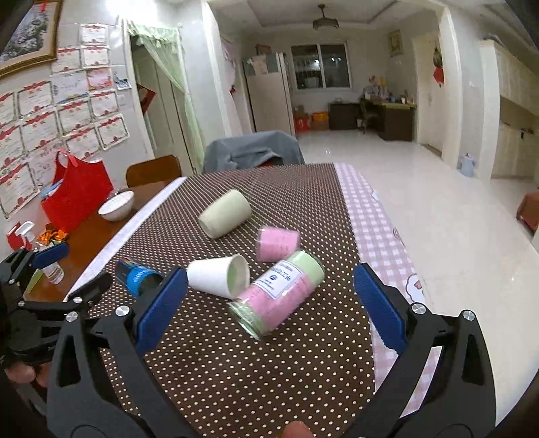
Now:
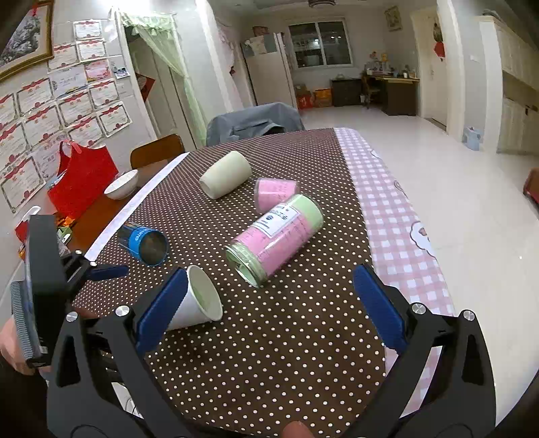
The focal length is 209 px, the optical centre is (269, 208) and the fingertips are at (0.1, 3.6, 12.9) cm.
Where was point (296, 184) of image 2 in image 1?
[298, 235]
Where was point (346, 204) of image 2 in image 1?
[346, 255]
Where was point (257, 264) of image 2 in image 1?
[260, 322]
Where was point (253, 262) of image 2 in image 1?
[256, 320]
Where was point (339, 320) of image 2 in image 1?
[335, 372]
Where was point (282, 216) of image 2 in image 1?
[286, 276]
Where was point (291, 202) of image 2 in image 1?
[294, 260]
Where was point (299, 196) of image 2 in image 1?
[302, 253]
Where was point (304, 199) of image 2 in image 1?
[306, 256]
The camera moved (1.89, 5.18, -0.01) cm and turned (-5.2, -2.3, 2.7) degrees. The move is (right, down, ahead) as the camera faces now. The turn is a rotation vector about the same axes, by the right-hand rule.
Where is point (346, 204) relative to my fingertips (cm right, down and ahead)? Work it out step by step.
Match in image 1: (346, 255)
Lens distortion: too large to triangulate
Depth: about 34.6 cm
Right of the camera: about 13.4 cm
Down from the camera: about -0.6 cm
From the fingertips = (right, down, depth) - fingertips = (13.4, -0.6, 34.6) - (0.1, 3.6, 12.9) = (13.3, -4.2, 21.7) cm
Between the fingers? no
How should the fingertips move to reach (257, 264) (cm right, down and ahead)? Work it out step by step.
Match in image 1: (260, 322)
Lens distortion: too large to triangulate
Depth: about 22.9 cm
Right of the camera: about -1.4 cm
Down from the camera: about 6.4 cm
From the fingertips = (right, down, depth) - fingertips = (-1.4, 6.4, 22.9) - (0.1, 3.6, 12.9) = (-1.5, 2.8, 10.0) cm
Between the fingers? no
